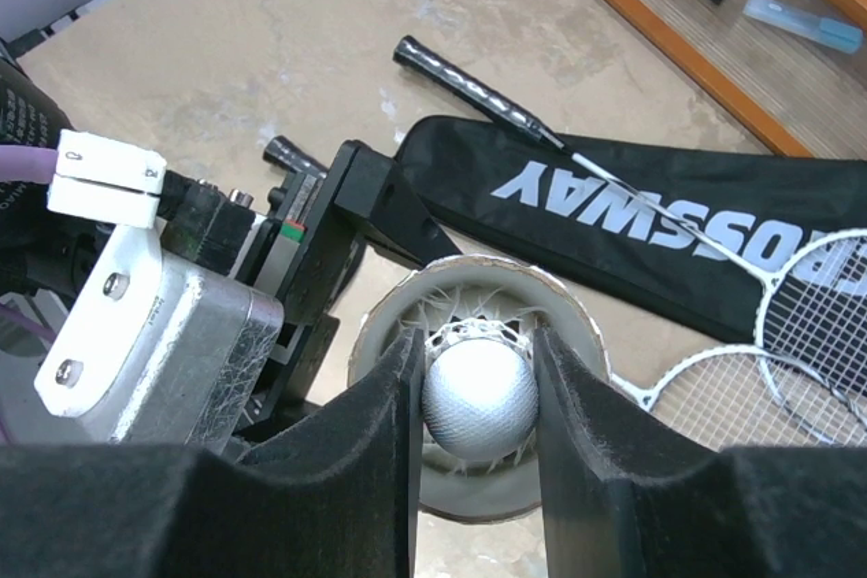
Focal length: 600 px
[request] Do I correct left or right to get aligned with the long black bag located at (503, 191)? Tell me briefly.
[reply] Right.
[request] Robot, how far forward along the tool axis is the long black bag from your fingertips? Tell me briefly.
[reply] Close to 334 mm.
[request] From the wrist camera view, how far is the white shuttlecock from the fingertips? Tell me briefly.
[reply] 26 mm from the fingertips.
